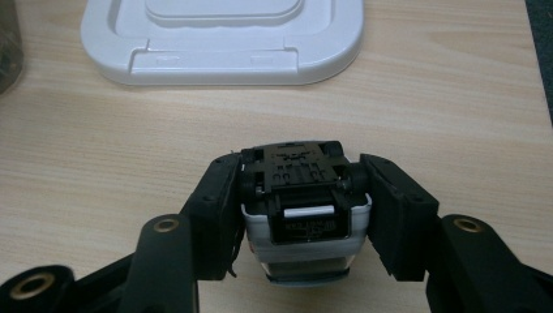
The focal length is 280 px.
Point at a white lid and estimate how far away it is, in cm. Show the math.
Pixel: (158, 42)
Opposite edges: (82, 42), (359, 42)
Span in pixels = 359 − 82 = 277 px
Physical span ≈ 15.8 cm
Distance = focal length × physical span ÷ span in pixels = 280 × 15.8 ÷ 277 = 16.0 cm
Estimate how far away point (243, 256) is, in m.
0.130
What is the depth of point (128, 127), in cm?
15.7
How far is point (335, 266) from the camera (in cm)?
8.9
